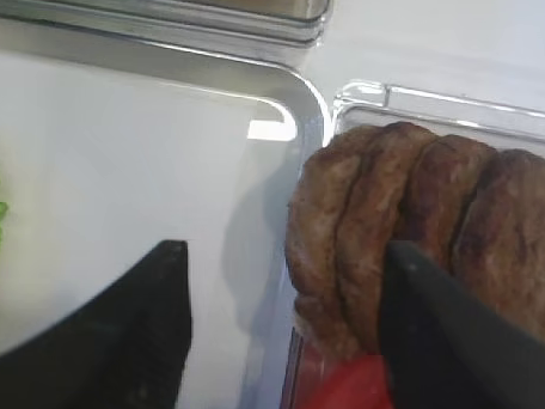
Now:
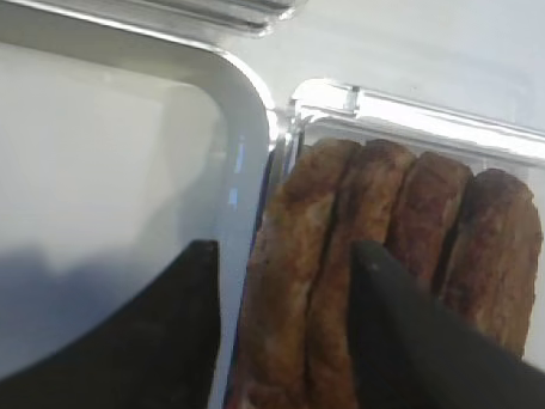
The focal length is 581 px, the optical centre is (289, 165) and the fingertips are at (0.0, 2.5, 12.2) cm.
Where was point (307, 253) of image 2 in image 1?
[332, 194]
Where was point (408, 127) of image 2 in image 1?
[434, 113]
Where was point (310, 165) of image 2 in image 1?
[343, 139]
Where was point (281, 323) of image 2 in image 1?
[311, 243]
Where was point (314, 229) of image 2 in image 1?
[340, 179]
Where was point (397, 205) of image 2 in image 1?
[413, 168]
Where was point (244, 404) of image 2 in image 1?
[293, 315]
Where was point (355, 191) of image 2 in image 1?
[374, 154]
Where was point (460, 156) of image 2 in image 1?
[489, 138]
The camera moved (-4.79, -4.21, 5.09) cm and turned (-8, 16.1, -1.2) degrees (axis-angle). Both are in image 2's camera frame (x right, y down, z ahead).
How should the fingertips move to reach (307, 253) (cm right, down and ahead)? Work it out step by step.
In image 1: (332, 194)
Lens distortion: small
Corrected for the turn = (332, 194) rotated by (8, -16.1, 1.2) degrees = (167, 111)
Shift in y = 111 - 253 = -142 px
Pixels from centre = 111 - 165 = -54 px
Depth = (focal length * move down - pixels from centre * move ahead) / shift = (581 * (-4.21) - (-54) * 5.09) / (-142) = (-2446.01 - (-274.86)) / (-142) = -2171.15 / (-142) = 15.3 cm
Right of the camera = (x - centre x) * depth / focal length = (307 - 289) * 15.3 / 581 = 0.5 cm
Down from the camera = (y - centre y) * depth / focal length = (253 - 165) * 15.3 / 581 = 2.3 cm
Offset = (right, down, depth) - fingertips = (0.5, 2.3, 15.3) - (0.0, 2.5, 12.2) = (0.5, -0.2, 3.1) cm
Between the fingers? no
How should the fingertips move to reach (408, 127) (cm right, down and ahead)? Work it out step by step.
In image 1: (434, 113)
Lens distortion: small
Corrected for the turn = (434, 113) rotated by (8, -16.1, 1.2) degrees = (271, 33)
Shift in x = 271 - 408 = -137 px
Pixels from centre = 271 - 289 = -18 px
Depth = (focal length * move right - pixels from centre * move ahead) / shift = (581 * (-4.79) - (-18) * 5.09) / (-137) = (-2782.99 - (-91.62)) / (-137) = -2691.37 / (-137) = 19.6 cm
Right of the camera = (x - centre x) * depth / focal length = (408 - 289) * 19.6 / 581 = 4.0 cm
Down from the camera = (y - centre y) * depth / focal length = (127 - 165) * 19.6 / 581 = -1.3 cm
Offset = (right, down, depth) - fingertips = (4.0, -1.3, 19.6) - (0.0, 2.5, 12.2) = (4.0, -3.8, 7.4) cm
Between the fingers? no
